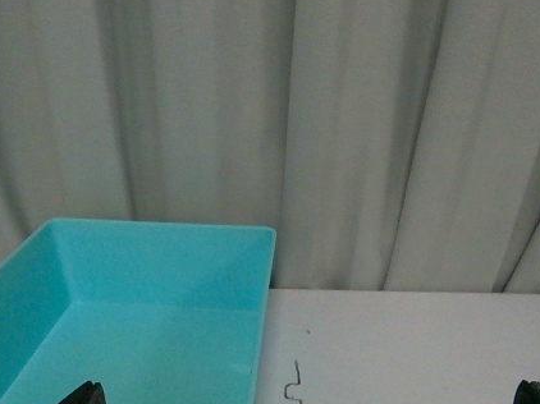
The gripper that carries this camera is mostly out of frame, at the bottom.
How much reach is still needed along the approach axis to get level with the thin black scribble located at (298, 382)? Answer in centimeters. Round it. 28
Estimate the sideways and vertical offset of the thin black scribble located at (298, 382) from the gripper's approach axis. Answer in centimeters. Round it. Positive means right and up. 3, -25
